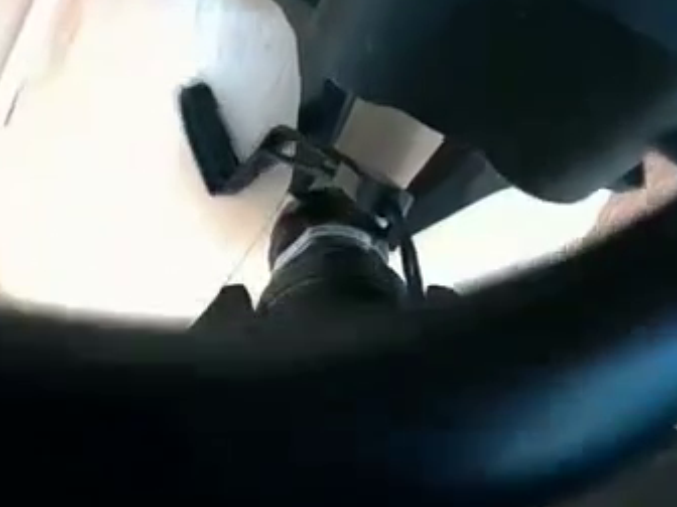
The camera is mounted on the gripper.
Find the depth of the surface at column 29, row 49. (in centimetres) 20.1 centimetres
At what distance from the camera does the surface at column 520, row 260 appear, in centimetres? 22.2 centimetres
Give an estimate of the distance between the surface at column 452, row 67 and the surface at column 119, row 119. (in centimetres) 15.1 centimetres
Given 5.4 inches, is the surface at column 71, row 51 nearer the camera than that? no
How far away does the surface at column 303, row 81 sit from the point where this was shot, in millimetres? 171 millimetres
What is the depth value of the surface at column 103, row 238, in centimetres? 21.3 centimetres
